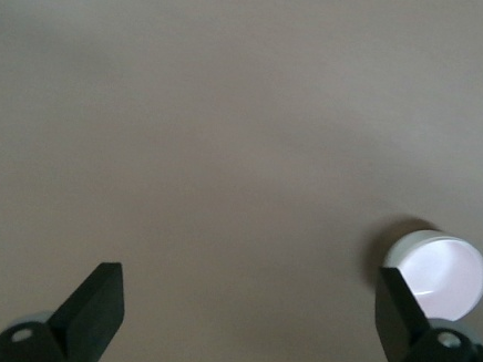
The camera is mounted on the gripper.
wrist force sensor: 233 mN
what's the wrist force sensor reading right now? it's reading 233 mN.
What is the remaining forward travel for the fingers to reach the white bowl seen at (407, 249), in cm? 35.1
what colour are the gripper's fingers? they're black.
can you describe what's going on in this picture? a mostly bare, smooth surface fills the view, with a round container near the right edge. two dark gripper fingers poke in from the bottom corners, and the right one overlaps the container.
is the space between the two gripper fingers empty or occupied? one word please empty
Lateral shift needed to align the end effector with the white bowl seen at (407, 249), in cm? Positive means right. +16.9
